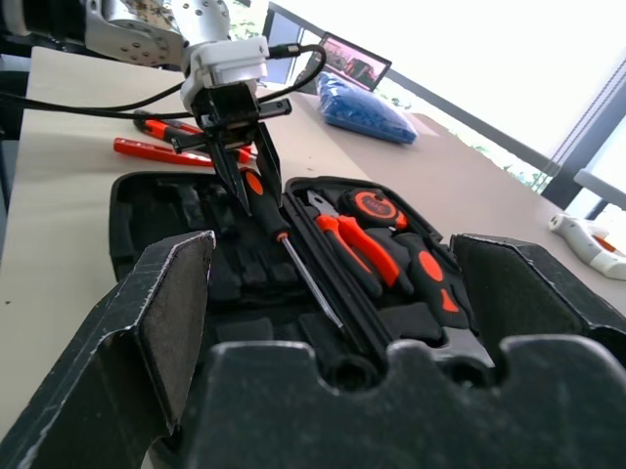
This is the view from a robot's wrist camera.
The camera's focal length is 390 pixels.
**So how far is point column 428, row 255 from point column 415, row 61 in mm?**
884mm

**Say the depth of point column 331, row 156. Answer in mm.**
540mm

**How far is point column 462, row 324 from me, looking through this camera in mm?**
283mm

